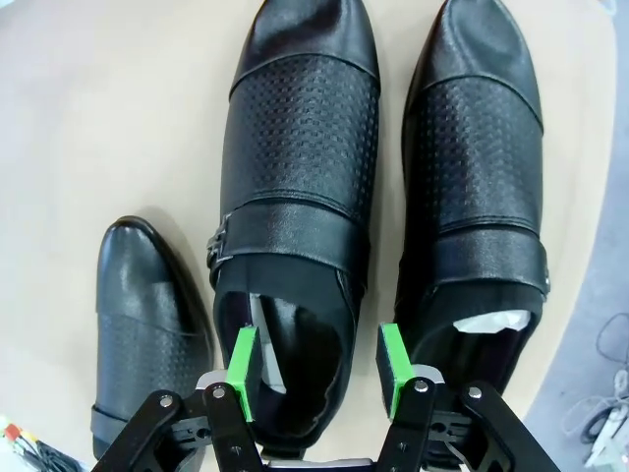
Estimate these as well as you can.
<question>Kindly provide the distance between the surface at column 434, row 250 and the surface at column 401, row 441. Use m. Tell me briefly.</question>
<answer>Straight line: 0.092 m.</answer>
<question>Compute the depth of the surface at column 178, row 426 in camera coordinates. Use m. Answer in a sentence.</question>
<answer>That's 0.088 m.</answer>
<question>Quick check: how far is the surface at column 106, row 160 from the surface at column 305, row 185, in m? Tell me briefly.</question>
<answer>Just about 0.177 m.</answer>
<question>Estimate the camera's range to the surface at column 401, row 441. Use m. Tell me briefly.</question>
<answer>Looks like 0.079 m.</answer>
<question>So how far away from us is the surface at column 166, row 95 in this picture, in m? Tell me briefly.</question>
<answer>Somewhere near 0.213 m.</answer>
<question>Less than 0.3 m between the lens and the surface at column 434, row 250?</question>
<answer>Yes.</answer>
<question>Where along the depth axis is the surface at column 509, row 373, counting from the camera, in m? Tell me briefly.</question>
<answer>Roughly 0.160 m from the viewpoint.</answer>
